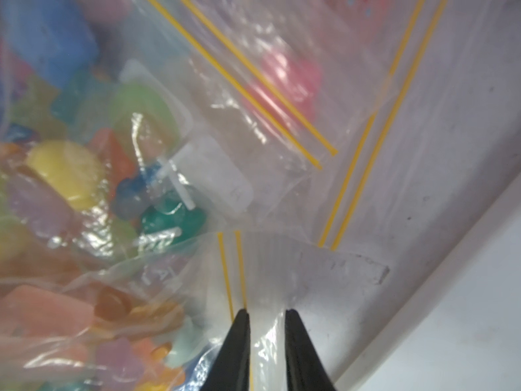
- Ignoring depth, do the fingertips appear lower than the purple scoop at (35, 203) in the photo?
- Yes.
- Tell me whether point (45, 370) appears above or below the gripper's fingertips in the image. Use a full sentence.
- In the image, point (45, 370) is below the gripper's fingertips.
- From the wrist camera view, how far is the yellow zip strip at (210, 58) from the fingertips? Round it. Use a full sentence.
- The separation between the fingertips and the yellow zip strip at (210, 58) measures 9 cm.
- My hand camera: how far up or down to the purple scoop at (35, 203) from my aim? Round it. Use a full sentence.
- The up/down offset of the purple scoop at (35, 203) from the tool axis, in the gripper's frame, is 6 cm up.
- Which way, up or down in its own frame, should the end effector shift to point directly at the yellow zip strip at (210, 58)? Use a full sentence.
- To aim directly at the yellow zip strip at (210, 58), the end effector must shift, in its own frame, up.
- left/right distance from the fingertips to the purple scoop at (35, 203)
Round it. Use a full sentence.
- Centering the tool tip on the purple scoop at (35, 203) calls for a sideways translation of 7 cm left.
